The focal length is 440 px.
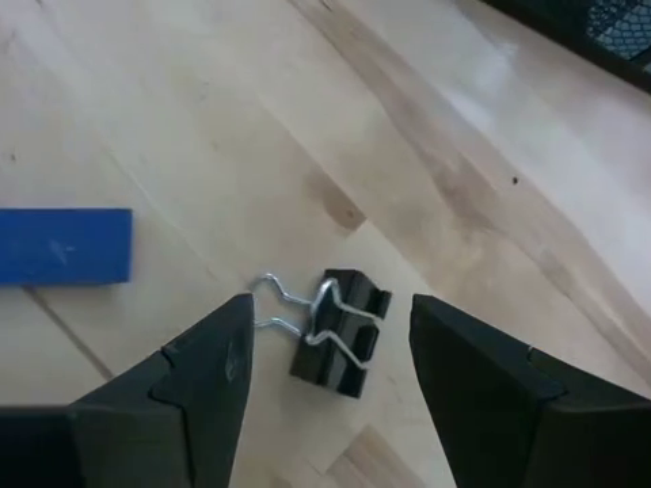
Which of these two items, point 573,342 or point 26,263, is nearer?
point 26,263

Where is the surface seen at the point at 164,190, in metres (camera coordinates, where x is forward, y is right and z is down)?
(0.127, -0.047, -0.016)

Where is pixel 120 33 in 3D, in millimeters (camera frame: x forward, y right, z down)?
(132, -64, -65)

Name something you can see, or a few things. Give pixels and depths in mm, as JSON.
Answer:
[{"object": "small black binder clip", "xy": [335, 344], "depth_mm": 123}, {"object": "blue eraser-like block", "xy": [31, 247], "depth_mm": 108}]

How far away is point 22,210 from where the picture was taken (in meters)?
0.109

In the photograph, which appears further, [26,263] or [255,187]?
[255,187]

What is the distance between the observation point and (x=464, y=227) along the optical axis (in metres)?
0.152

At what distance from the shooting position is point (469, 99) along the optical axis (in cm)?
16.3

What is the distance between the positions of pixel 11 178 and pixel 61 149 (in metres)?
0.015

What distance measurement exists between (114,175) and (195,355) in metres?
0.076

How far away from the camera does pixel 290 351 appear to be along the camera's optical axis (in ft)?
0.420

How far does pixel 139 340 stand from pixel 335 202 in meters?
0.071

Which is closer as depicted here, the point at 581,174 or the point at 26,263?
the point at 26,263

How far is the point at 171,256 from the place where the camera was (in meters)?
0.124

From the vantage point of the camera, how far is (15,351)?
0.108 metres

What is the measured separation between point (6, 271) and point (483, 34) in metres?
0.178

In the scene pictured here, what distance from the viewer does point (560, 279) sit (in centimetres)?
15.9

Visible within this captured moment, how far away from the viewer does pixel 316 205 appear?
139 millimetres
